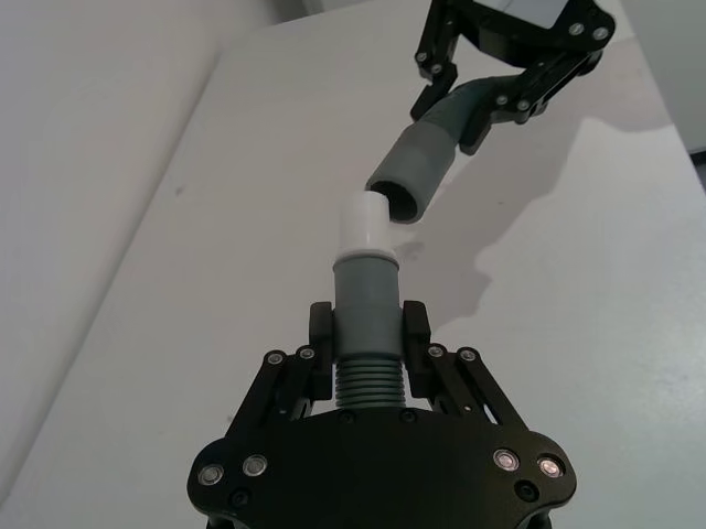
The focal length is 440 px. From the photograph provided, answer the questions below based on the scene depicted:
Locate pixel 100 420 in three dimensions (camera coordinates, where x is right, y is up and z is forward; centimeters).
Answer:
(-18.7, -11.5, 32.0)

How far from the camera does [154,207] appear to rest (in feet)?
1.591

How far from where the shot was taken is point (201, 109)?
58.9cm

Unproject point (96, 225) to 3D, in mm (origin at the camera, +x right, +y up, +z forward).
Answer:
(-256, 41, 431)

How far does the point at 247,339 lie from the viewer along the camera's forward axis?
0.341 metres

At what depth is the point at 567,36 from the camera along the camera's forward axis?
0.609ft

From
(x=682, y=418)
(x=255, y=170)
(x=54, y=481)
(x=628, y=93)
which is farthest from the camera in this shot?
(x=255, y=170)

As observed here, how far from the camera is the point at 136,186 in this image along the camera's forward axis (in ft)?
1.632

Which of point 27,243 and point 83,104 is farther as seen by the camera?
point 83,104

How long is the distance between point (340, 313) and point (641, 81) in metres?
0.413

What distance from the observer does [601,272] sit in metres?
0.299

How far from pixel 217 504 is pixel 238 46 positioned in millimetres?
729

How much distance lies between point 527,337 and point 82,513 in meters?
0.314

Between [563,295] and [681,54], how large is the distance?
90.5 centimetres

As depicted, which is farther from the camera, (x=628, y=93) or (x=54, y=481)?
(x=628, y=93)

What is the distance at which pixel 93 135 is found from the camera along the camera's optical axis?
1.453 feet

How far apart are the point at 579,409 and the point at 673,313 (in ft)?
0.289

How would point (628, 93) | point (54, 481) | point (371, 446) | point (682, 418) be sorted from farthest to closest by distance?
point (628, 93) > point (54, 481) > point (682, 418) > point (371, 446)

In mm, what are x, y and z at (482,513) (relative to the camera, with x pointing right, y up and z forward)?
(29, -55, 95)

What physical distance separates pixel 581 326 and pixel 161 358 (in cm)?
31.1

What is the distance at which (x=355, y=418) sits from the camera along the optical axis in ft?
0.400

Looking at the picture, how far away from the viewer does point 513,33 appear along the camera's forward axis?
190 mm

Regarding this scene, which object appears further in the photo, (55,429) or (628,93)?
(628,93)
